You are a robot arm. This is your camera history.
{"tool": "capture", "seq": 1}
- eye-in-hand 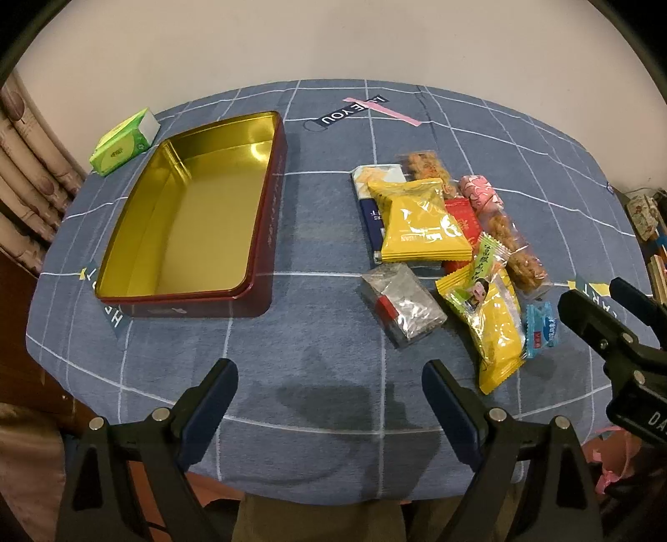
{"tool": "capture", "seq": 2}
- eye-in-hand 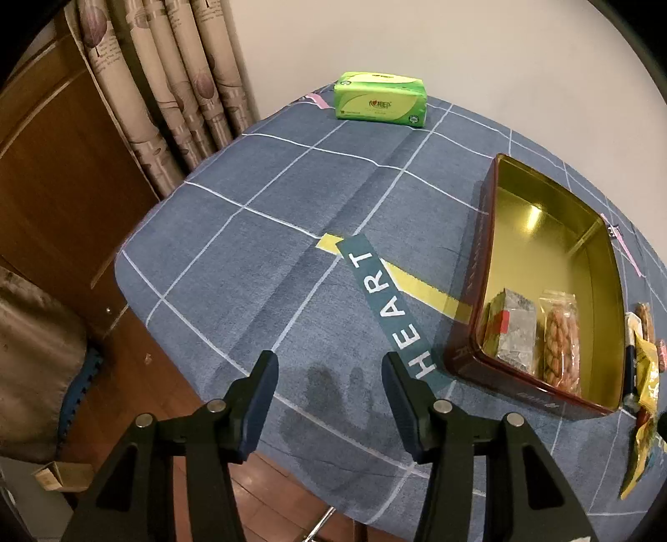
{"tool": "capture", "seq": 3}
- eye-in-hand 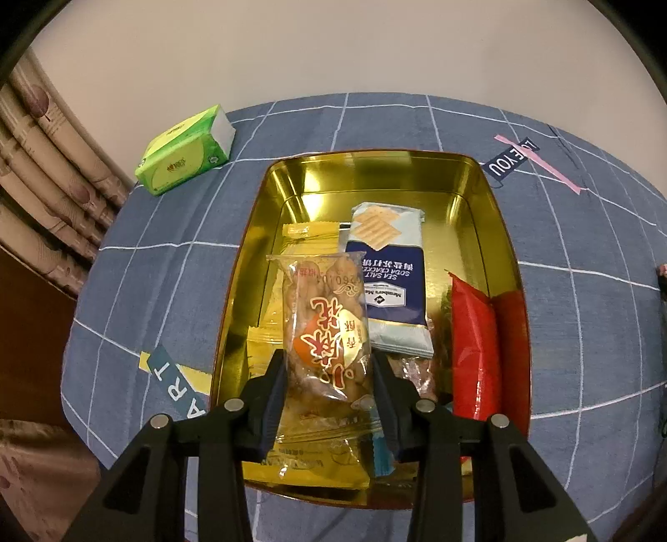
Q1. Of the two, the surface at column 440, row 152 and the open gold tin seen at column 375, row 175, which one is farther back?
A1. The open gold tin seen at column 375, row 175

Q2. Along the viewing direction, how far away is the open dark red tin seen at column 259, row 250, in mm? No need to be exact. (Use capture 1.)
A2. 193 millimeters

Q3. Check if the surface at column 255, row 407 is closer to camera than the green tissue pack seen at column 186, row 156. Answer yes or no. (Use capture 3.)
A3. Yes

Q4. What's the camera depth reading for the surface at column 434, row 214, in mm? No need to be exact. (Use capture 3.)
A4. 203 millimeters

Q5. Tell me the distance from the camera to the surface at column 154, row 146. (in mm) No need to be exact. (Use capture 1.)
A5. 340 millimeters

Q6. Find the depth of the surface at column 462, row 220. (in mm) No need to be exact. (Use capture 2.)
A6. 226 millimeters

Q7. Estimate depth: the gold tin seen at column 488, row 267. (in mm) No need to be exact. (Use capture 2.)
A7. 146 millimeters

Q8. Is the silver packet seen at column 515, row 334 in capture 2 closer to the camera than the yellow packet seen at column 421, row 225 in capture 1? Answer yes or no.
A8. Yes

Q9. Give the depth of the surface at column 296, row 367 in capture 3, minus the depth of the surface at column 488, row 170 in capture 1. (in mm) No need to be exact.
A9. -167 millimeters

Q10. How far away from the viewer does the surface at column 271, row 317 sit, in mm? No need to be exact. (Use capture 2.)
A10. 192 millimeters

